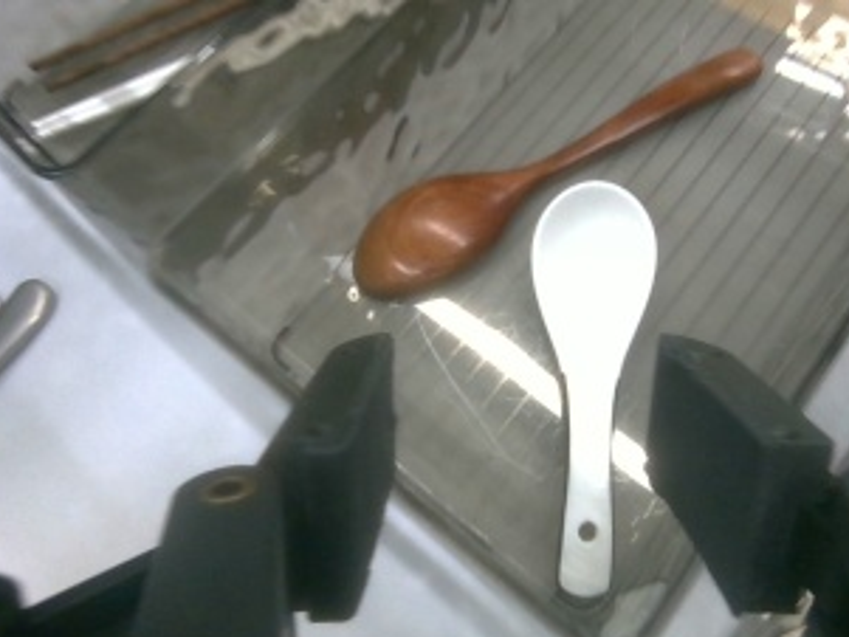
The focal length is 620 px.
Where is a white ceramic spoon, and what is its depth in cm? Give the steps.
Position in the image: (585, 350)
Edges: (593, 181), (593, 596)
Apparent size = 596 - 181 = 415 px
True size ≈ 13.6 cm
Depth = focal length · true size / apparent size = 620 · 13.6 / 415 = 20.3 cm
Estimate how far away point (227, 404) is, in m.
0.229
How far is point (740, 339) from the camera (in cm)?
21.5
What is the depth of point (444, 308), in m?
0.230
